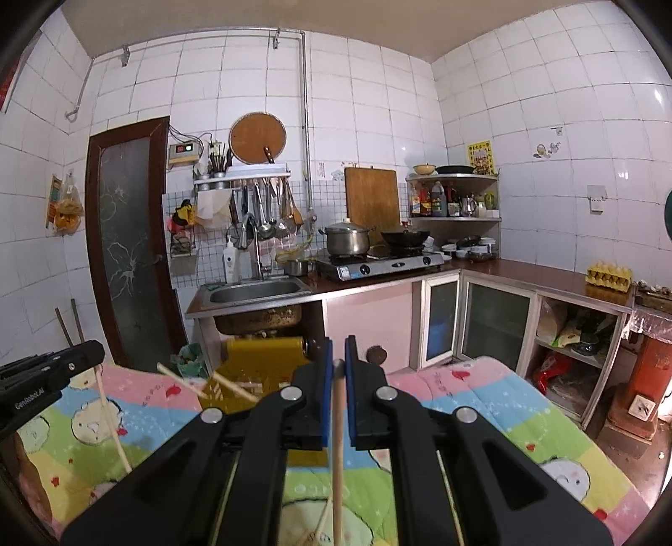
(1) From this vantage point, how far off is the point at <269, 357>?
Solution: About 0.33m.
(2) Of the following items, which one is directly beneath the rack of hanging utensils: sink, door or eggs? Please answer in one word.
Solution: Sink
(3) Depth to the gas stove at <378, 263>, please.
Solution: About 1.34m.
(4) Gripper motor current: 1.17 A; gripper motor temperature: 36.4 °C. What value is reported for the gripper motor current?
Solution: The reported gripper motor current is 1.17 A.
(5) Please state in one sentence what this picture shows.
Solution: The picture shows a white-tiled kitchen with a dark countertop, a sink and a stove, seen past a black gripper over a table with a colourful cartoon-patterned cover.
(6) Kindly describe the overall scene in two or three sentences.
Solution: The scene is a domestic kitchen with white wall tiles, a corner counter and a dark-framed door on the left. Utensils hang from a rack above the sink, and a pot and a pan sit on the stove beside an upright wooden board. In the foreground, black gripper jaws and several light-coloured sticks appear near a table with a brightly coloured cover.
